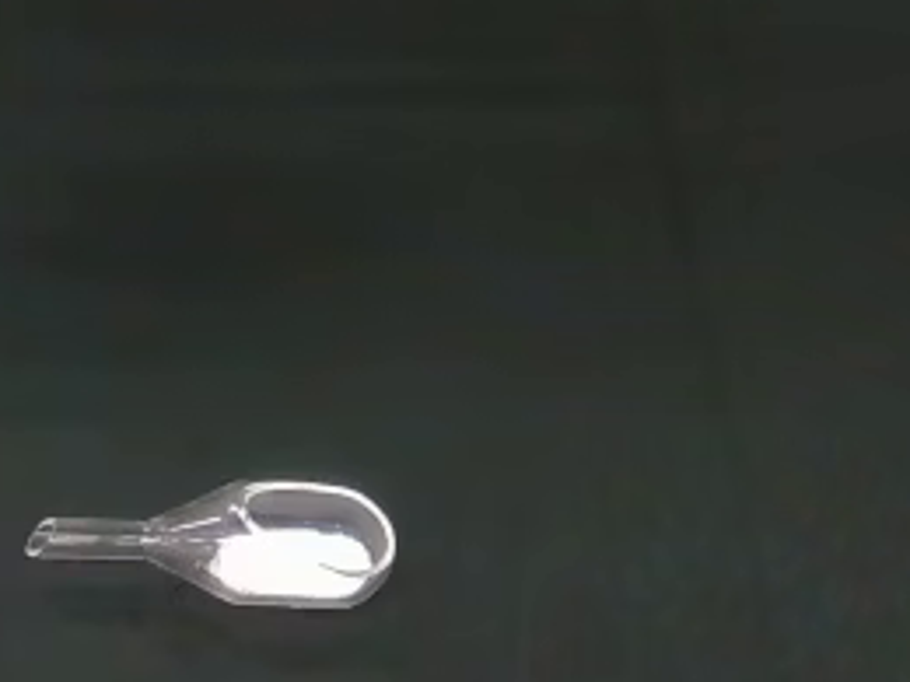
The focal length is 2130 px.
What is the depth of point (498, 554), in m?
0.632
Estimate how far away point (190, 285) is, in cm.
71.7
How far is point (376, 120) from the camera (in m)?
0.788
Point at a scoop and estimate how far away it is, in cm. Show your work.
Position in the image: (253, 540)
Edge pixels: (33, 535), (397, 548)
Size in pixels = √((397 − 33)² + (548 − 535)²) = 364 px
Physical size ≈ 10.7 cm
Distance = focal length × physical size / size in pixels = 2130 × 10.7 / 364 = 62.6 cm
